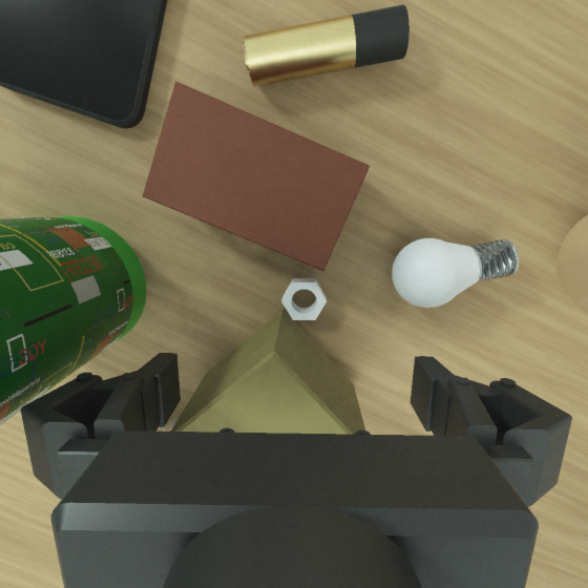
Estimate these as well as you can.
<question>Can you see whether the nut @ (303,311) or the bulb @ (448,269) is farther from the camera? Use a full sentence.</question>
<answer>Given the nut @ (303,311) and the bulb @ (448,269), the farther one from the lens is the nut.</answer>
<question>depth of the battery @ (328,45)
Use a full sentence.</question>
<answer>Along the camera's viewing axis, the battery @ (328,45) is 5.5 inches out.</answer>
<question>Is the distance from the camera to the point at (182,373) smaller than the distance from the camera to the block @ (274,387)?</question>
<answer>no</answer>
